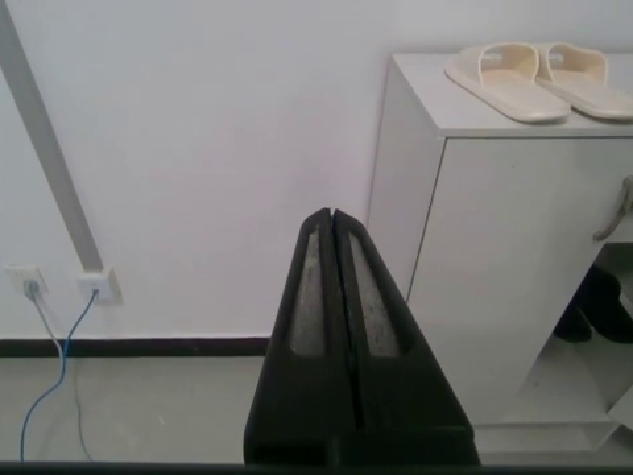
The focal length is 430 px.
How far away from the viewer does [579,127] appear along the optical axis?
428 mm

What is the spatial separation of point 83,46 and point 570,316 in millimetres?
849

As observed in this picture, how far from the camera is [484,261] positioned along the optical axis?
1.721 ft

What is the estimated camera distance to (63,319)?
2.889 feet

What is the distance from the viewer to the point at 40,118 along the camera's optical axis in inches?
24.37

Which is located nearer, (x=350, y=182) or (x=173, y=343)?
(x=350, y=182)

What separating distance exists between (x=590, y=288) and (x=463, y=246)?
1.311 feet

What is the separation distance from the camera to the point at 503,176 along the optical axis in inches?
17.66

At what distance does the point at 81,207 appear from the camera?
0.719m

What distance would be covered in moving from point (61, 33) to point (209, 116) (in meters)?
0.219

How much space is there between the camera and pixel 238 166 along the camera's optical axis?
699mm

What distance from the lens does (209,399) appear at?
909 millimetres

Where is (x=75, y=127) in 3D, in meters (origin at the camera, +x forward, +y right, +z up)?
(0.637, -0.367, 0.168)

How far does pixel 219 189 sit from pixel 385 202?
0.279 meters

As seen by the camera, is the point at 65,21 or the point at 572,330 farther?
the point at 572,330

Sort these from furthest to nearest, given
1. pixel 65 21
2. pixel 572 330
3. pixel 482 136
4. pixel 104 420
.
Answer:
pixel 104 420 > pixel 572 330 > pixel 65 21 > pixel 482 136

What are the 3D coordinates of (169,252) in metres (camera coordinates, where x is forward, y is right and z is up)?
(0.793, -0.276, -0.028)

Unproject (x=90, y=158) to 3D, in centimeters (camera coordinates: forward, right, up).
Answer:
(66.9, -36.1, 12.5)

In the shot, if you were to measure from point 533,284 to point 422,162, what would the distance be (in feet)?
0.762

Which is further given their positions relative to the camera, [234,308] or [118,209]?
[234,308]

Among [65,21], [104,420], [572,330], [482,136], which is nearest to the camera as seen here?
[482,136]

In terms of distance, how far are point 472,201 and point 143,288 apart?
0.652 meters

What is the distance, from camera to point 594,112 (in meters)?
0.433
